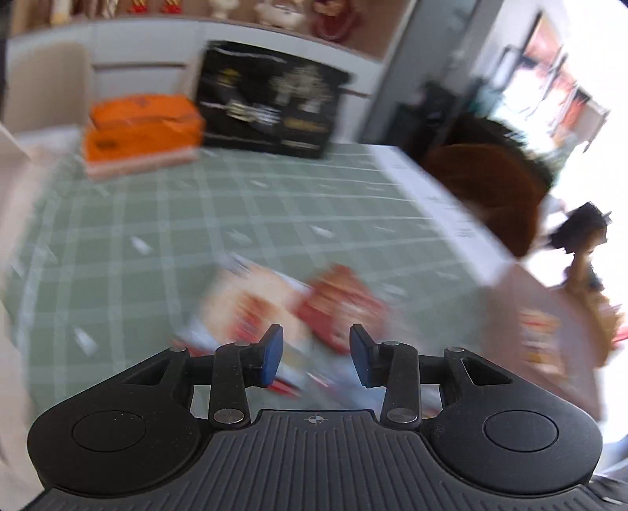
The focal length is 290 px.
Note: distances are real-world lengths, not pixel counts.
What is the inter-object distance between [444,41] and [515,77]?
0.740 metres

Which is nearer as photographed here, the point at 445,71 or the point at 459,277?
the point at 459,277

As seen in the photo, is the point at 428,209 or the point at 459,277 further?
the point at 428,209

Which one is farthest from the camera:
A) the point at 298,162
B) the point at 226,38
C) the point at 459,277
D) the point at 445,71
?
the point at 445,71

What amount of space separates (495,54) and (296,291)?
2612 millimetres

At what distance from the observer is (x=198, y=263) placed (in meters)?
0.249

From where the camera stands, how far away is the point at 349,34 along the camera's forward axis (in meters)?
1.210

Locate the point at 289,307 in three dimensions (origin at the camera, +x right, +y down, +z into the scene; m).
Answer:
(-0.019, 0.037, 0.225)

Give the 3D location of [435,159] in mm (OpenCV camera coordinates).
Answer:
(464, -380, 1010)

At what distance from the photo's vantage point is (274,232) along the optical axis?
0.313 meters

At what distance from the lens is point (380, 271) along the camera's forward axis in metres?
0.324

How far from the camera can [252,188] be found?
0.356m

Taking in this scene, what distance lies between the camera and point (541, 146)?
149.5cm

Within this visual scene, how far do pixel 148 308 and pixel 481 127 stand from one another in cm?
228.8

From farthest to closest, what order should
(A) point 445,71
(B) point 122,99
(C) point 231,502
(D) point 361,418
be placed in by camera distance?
(A) point 445,71, (B) point 122,99, (D) point 361,418, (C) point 231,502

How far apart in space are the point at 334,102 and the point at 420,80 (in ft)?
8.440

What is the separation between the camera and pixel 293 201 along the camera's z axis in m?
0.365

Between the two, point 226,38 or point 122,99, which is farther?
point 226,38

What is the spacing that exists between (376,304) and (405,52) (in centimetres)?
312.5

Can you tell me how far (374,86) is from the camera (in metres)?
1.222

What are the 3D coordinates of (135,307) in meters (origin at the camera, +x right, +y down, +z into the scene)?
(-0.140, 0.038, 0.197)

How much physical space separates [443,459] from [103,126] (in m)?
0.384

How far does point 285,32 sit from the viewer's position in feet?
2.981
